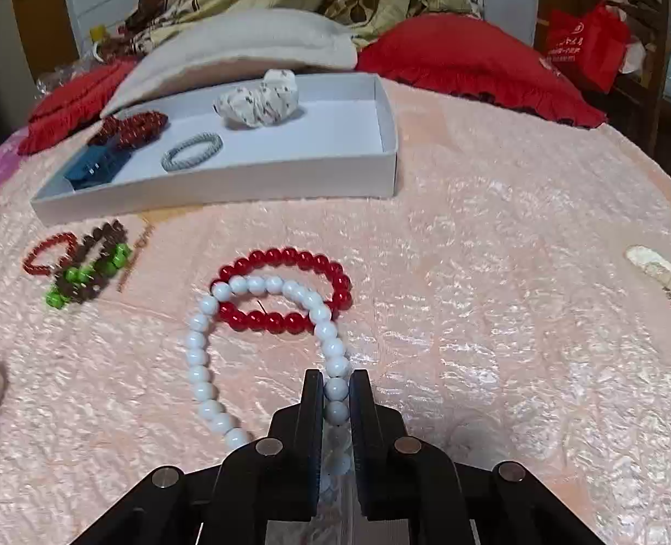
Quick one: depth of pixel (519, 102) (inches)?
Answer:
13.8 in
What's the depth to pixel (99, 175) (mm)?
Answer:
264 mm
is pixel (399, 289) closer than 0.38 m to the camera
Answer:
yep
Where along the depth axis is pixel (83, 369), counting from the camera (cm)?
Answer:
14.2 cm
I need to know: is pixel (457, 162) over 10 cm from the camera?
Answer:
yep
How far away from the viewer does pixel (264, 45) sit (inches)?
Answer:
15.2 in
